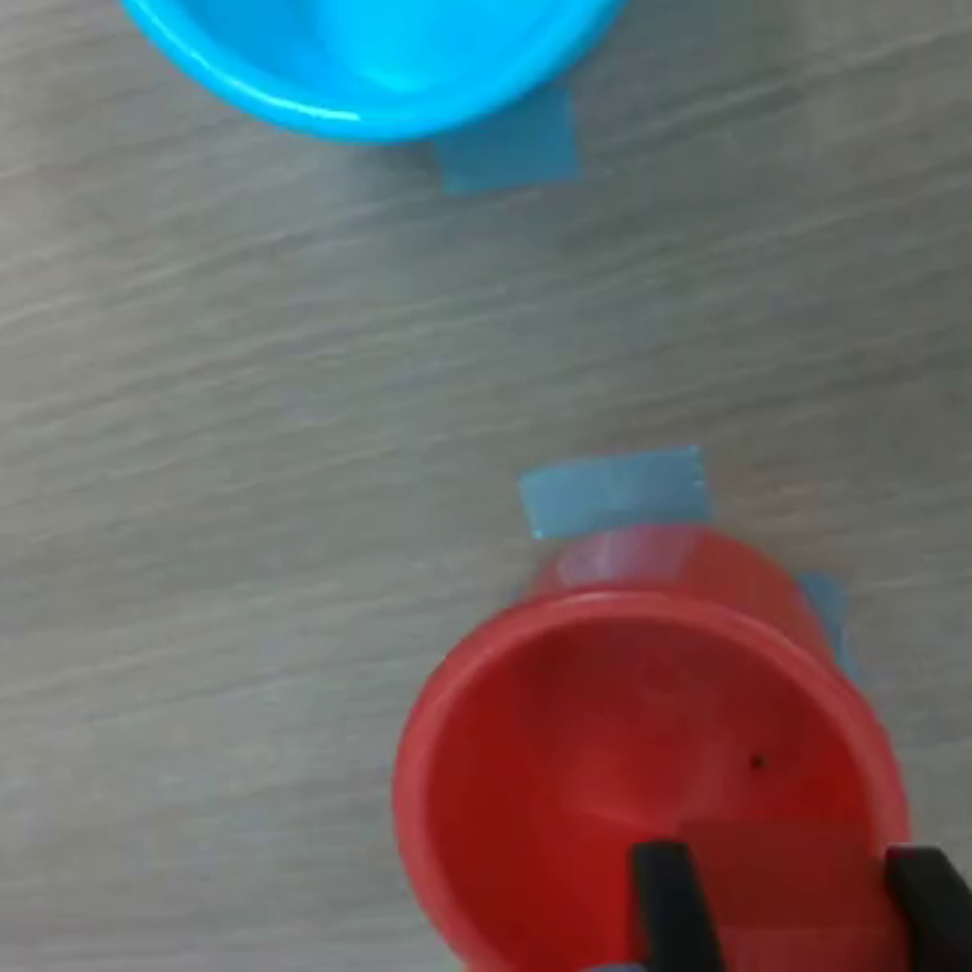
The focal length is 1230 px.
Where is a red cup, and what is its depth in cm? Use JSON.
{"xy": [661, 693], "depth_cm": 29.5}
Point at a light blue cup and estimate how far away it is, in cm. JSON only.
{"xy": [337, 69], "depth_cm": 26.5}
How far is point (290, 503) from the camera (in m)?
0.306
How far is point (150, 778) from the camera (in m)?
0.333
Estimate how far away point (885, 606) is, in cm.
28.8
